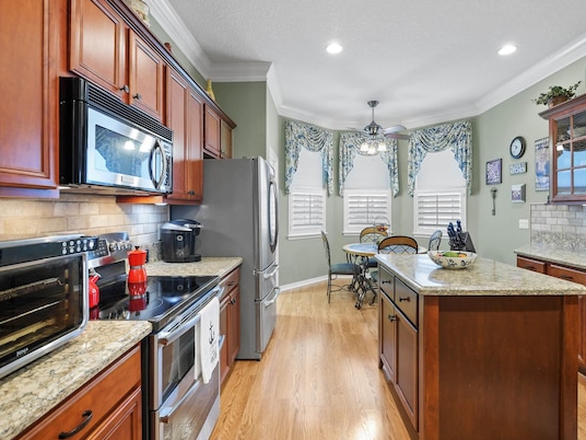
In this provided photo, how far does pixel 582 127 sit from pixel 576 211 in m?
0.83

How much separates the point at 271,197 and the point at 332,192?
9.20ft

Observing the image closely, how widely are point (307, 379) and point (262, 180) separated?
1669 mm

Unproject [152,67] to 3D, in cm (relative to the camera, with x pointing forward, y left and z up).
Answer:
(200, 85, 93)

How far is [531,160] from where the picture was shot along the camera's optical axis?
3685mm

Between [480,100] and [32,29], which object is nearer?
[32,29]

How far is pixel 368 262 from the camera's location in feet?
15.4

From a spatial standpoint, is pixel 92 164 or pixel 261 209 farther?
pixel 261 209

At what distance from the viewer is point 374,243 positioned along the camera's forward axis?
4.85 meters

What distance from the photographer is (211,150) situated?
3.04 meters

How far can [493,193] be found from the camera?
14.5ft

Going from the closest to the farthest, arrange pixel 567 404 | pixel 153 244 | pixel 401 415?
pixel 567 404 → pixel 401 415 → pixel 153 244

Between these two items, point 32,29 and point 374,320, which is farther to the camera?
point 374,320

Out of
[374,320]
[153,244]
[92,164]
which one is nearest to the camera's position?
[92,164]

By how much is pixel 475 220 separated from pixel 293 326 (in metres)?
3.23

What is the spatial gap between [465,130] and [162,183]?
4.60 meters

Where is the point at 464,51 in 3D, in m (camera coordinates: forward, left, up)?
(3.24, -1.79, 1.76)

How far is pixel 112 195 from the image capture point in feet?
6.94

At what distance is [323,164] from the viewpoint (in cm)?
562

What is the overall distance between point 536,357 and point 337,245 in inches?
171

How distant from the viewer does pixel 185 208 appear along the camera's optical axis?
2.90 m

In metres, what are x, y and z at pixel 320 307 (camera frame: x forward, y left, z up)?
(4.37, -0.38, -1.15)

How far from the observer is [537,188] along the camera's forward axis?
3585 mm
